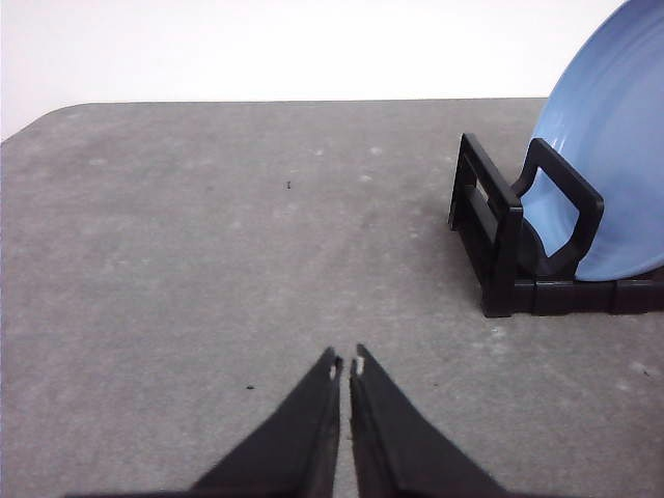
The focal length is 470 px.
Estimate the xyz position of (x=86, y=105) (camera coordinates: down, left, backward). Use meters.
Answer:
(-0.204, 0.369, -0.676)

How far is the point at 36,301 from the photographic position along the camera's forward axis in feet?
1.032

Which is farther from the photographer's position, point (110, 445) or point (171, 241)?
point (171, 241)

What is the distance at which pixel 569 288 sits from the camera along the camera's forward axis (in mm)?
294

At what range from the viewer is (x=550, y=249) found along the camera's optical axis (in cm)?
32.2

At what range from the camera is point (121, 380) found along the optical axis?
259 mm

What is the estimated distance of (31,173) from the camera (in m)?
0.483

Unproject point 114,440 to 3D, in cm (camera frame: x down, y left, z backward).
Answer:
(9.3, 11.1, -22.9)

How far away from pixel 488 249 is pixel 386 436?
239 millimetres

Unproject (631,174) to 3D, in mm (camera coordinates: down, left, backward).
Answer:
(-49, -191, -317)

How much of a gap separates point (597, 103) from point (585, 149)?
0.120ft

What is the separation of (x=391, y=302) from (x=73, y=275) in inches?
8.94

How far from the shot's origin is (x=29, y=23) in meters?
0.625

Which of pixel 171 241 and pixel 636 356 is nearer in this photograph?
pixel 636 356

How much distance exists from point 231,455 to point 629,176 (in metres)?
0.330

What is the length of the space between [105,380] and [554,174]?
0.305 metres

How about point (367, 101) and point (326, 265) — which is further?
point (367, 101)

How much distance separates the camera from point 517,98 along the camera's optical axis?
698 millimetres

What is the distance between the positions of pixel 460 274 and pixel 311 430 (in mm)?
272

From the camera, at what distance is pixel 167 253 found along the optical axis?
0.362m

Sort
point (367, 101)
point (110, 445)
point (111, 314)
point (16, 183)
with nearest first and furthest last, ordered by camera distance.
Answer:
point (110, 445)
point (111, 314)
point (16, 183)
point (367, 101)

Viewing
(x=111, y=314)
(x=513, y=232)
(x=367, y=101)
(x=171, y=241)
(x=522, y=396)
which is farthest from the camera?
(x=367, y=101)

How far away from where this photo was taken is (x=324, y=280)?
33.4cm
